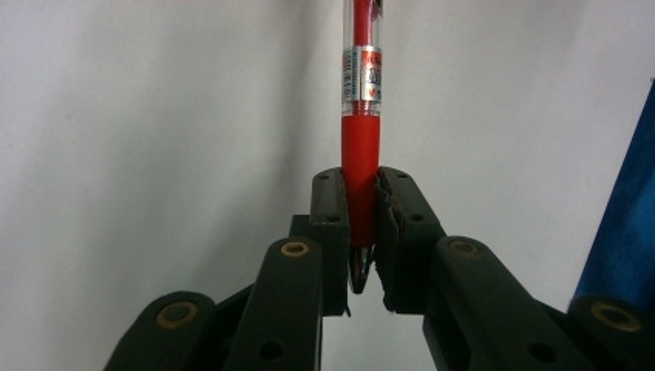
Need the closer of the red pen at (360, 93) and pixel (11, 229) to the camera.
the red pen at (360, 93)

Need the closer of pixel (586, 152) and pixel (388, 203) to the camera.
pixel (388, 203)

Need the closer of pixel (210, 190) and pixel (559, 237) to the camera.
pixel (210, 190)

depth of pixel (615, 19)
about 16.3 cm

i need the depth for pixel (490, 243)
about 15.8 cm

In three-dimensional space, how far apart are pixel (388, 203) and the red pen at (360, 93)?
about 2.8 cm

